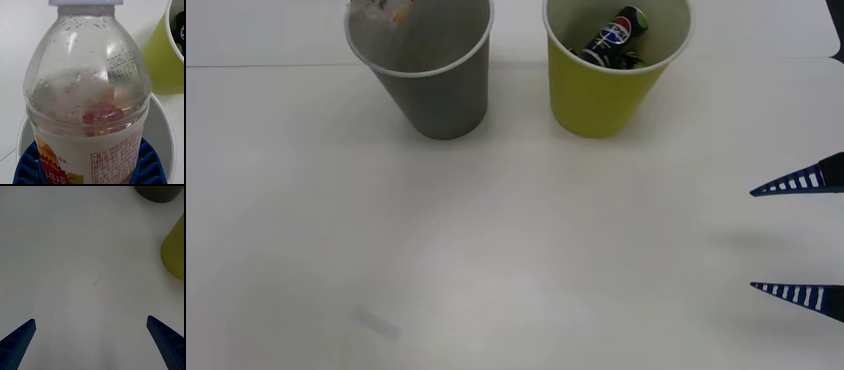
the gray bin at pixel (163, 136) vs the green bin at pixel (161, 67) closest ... the gray bin
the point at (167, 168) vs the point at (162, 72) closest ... the point at (167, 168)
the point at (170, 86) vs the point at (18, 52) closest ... the point at (170, 86)
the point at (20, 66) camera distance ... 44 cm
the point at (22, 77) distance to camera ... 44 cm
